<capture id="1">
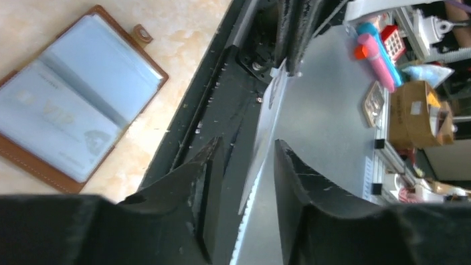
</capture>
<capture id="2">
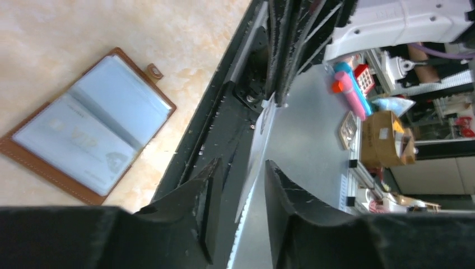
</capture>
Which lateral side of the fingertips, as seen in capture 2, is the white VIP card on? left
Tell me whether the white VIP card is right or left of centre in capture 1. left
